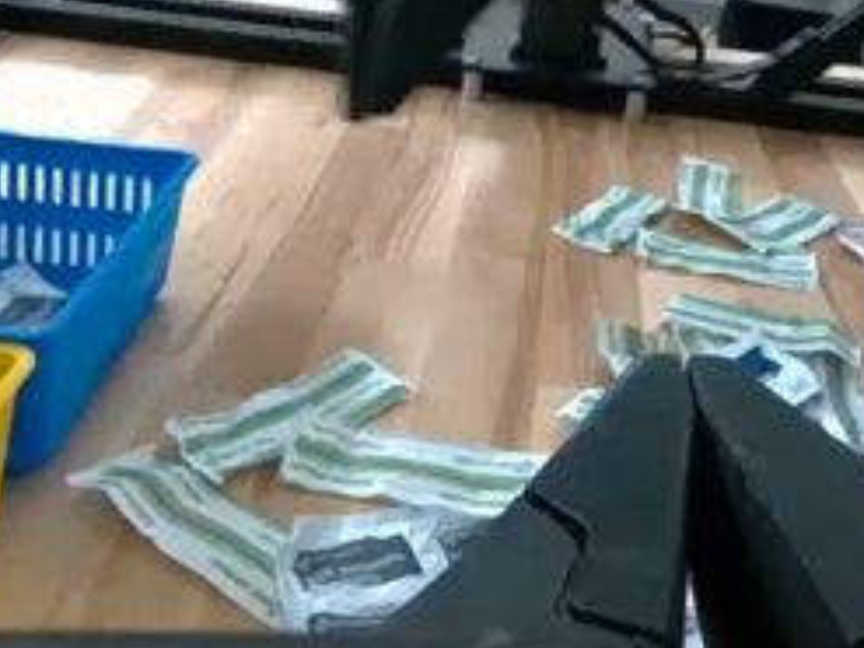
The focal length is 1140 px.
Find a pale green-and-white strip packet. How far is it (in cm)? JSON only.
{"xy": [229, 443], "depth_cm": 37.8}
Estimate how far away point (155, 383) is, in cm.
40.6
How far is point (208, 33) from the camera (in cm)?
74.3
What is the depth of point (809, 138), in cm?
74.4
